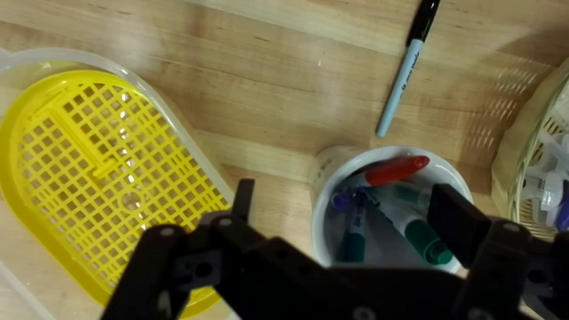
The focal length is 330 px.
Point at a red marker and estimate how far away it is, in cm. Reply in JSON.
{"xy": [397, 170], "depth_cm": 16.8}
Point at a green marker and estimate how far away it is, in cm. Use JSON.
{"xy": [422, 238], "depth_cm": 18.0}
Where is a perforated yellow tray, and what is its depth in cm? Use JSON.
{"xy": [102, 186], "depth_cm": 29.1}
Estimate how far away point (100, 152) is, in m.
0.283
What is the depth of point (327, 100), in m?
0.296
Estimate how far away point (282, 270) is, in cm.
8.5
